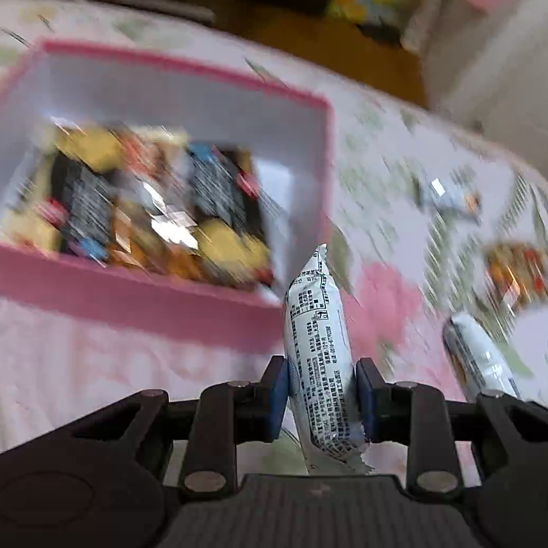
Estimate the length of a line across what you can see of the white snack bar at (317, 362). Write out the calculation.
Physical size ≈ 2.4 cm
Endpoints: (289, 367), (351, 358)
Size in pixels = sqrt((351 - 289)^2 + (367 - 358)^2) = 63 px
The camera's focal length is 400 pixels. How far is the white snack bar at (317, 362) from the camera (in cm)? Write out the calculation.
Distance = focal length * physical size / size in pixels = 400 * 2.4 / 63 = 15.2 cm
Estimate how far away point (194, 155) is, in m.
0.29
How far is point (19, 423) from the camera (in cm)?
22.4
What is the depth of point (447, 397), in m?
0.37
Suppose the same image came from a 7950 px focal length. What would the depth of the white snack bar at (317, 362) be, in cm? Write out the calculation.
Distance = focal length * physical size / size in pixels = 7950 * 2.4 / 63 = 302.9 cm
